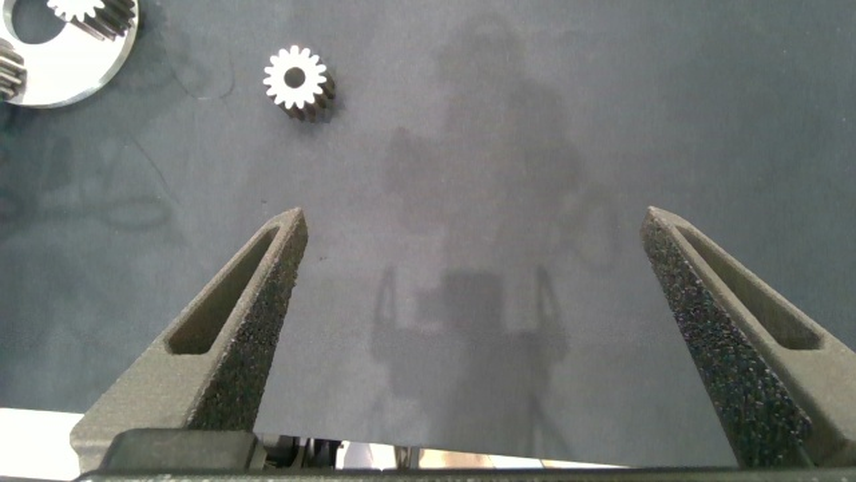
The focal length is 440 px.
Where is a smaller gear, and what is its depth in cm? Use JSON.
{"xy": [301, 87], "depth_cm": 28.6}
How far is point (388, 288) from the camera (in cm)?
30.2
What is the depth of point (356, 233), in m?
0.304
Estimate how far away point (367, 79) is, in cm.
31.0
